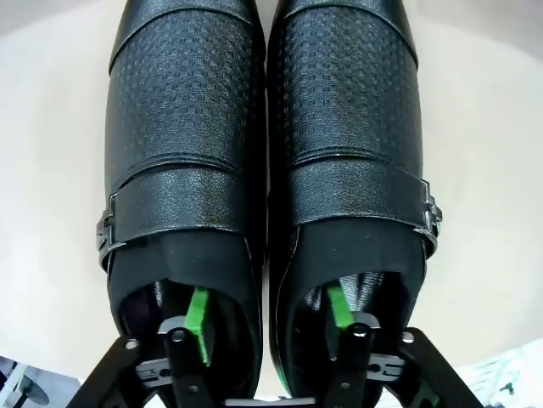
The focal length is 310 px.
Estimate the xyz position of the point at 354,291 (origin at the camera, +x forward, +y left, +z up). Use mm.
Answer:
(113, -32, -32)

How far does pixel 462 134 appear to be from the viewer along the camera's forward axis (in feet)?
0.603

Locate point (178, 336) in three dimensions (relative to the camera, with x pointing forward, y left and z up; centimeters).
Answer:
(8.6, 2.8, -3.9)

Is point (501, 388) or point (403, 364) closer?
point (403, 364)

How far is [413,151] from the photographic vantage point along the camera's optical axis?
0.120 metres

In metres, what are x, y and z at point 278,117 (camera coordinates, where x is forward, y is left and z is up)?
(0.124, -0.003, 0.038)

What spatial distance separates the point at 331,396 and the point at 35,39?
0.856ft

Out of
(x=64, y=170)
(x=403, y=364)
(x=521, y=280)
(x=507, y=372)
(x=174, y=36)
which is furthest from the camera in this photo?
(x=507, y=372)

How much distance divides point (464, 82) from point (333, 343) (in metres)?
0.192

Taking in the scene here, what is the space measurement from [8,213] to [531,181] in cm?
43.9

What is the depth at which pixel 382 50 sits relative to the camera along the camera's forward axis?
117 mm

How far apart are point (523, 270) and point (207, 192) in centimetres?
30.6

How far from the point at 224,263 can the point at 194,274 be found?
0.036ft

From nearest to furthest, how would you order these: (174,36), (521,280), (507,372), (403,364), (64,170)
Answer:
(403,364) → (174,36) → (64,170) → (521,280) → (507,372)

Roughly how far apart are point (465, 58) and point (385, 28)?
0.098 m

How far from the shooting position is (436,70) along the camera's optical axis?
0.555ft

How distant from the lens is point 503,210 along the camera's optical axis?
0.672 ft

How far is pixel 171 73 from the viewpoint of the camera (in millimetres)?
111

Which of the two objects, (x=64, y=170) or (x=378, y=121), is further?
(x=64, y=170)

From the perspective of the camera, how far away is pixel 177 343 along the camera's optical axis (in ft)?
0.278

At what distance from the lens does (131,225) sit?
0.104 meters

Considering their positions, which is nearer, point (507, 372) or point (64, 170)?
point (64, 170)

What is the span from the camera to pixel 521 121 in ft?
0.595
